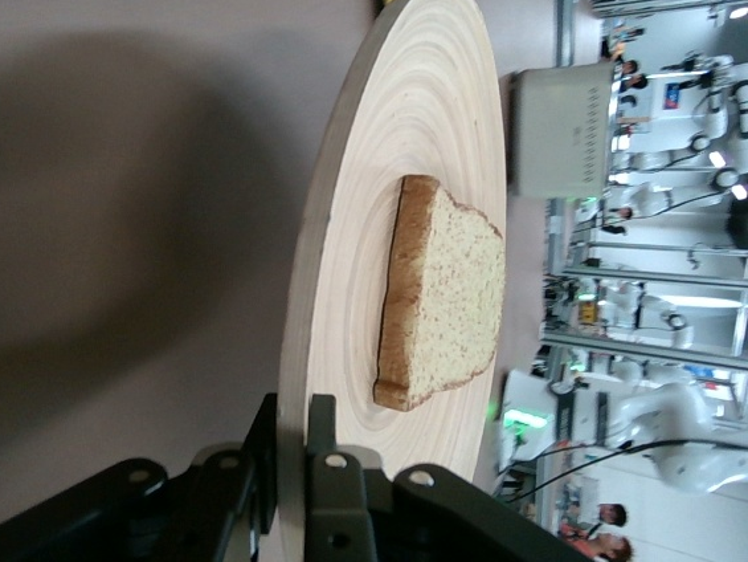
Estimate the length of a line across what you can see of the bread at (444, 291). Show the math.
Physical size ≈ 10.4 cm
Endpoints: (431, 395), (456, 202)
Size in pixels = √((456 - 431)² + (395 - 202)²) = 195 px
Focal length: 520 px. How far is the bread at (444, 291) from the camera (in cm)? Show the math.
Depth = focal length · physical size / size in pixels = 520 · 10.4 / 195 = 27.7 cm
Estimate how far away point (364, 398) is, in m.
0.243
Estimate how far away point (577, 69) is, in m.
0.903
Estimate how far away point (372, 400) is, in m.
0.251
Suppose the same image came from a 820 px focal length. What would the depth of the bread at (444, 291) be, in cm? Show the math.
Depth = focal length · physical size / size in pixels = 820 · 10.4 / 195 = 43.7 cm
